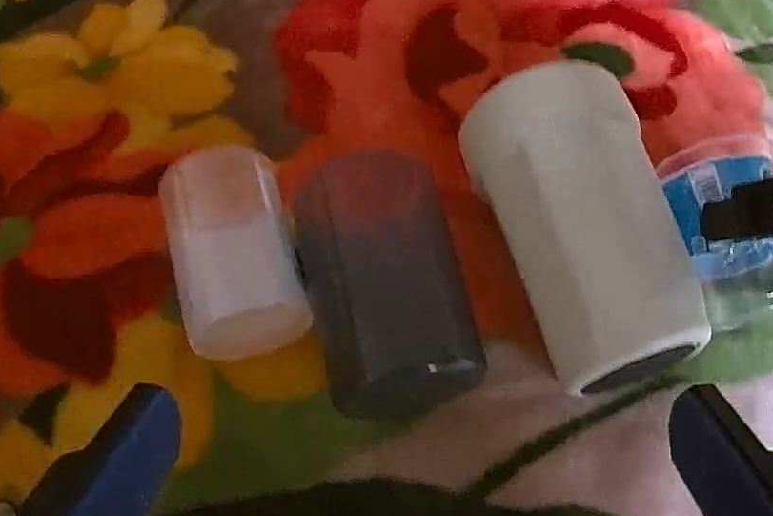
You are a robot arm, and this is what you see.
Taking horizontal pixel position as a number rising toward the right, does the white cup located at 584,229 score higher than the small frosted cup located at 232,258?
Answer:
Yes
A box must be placed so both the small frosted cup located at 232,258 and the white cup located at 584,229 are to its right in the image. Which one should it sit just beside, the white cup located at 584,229 or the small frosted cup located at 232,258?
Answer:
The small frosted cup
